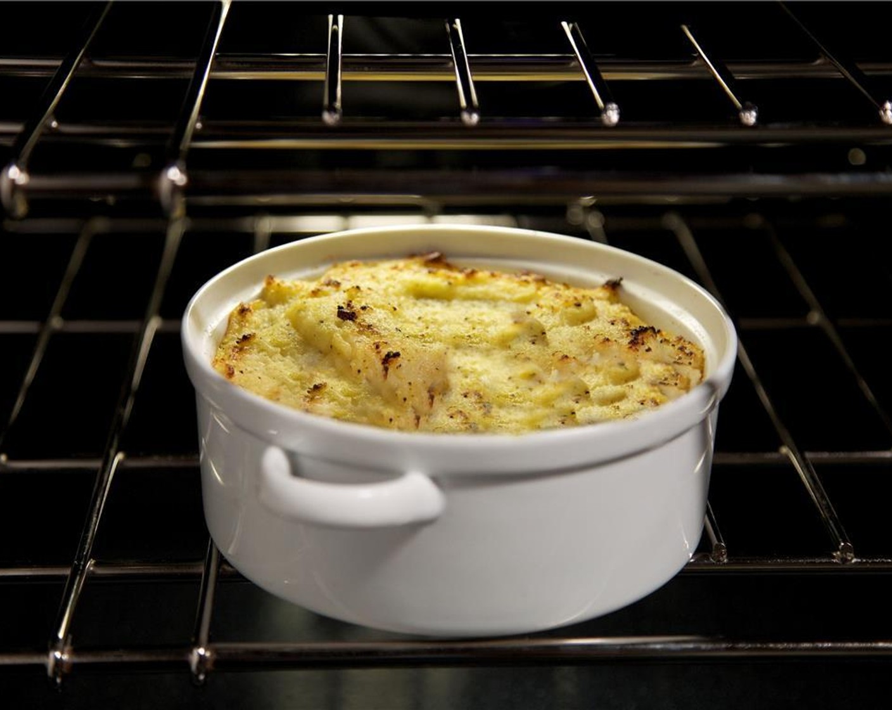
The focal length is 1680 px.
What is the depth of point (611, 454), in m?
0.53
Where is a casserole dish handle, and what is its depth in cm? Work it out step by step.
Pixel: (346, 497)
Edge pixels: (260, 487), (443, 507)
Apparent span = √((443 - 260)² + (507 - 487)²) = 184 px
True span ≈ 5.6 cm
Depth = focal length · true span / apparent span = 1680 · 5.6 / 184 = 51.1 cm
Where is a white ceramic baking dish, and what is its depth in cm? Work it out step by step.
Pixel: (463, 484)
Edge pixels: (204, 475), (708, 462)
Apparent span = √((708 - 204)² + (475 - 462)²) = 504 px
True span ≈ 16.4 cm
Depth = focal length · true span / apparent span = 1680 · 16.4 / 504 = 54.7 cm
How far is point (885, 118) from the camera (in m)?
0.56
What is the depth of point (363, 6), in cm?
66.5
